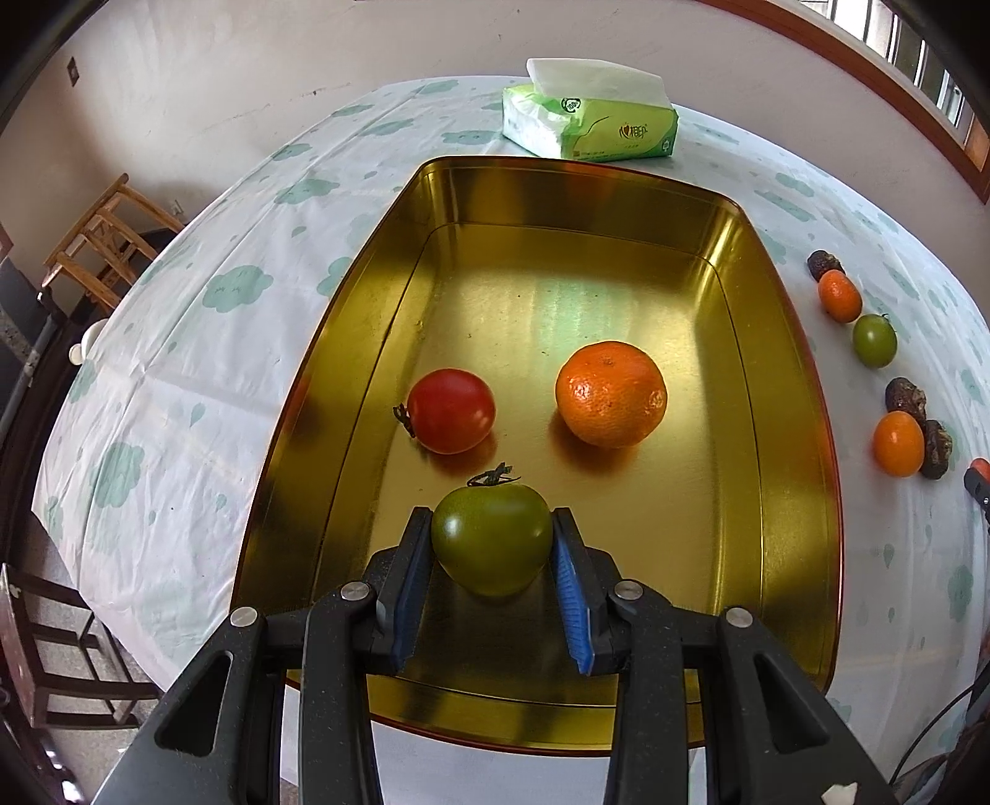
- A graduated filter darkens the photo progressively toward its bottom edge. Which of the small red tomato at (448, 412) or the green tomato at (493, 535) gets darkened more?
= the green tomato
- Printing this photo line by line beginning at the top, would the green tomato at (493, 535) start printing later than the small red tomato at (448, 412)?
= yes
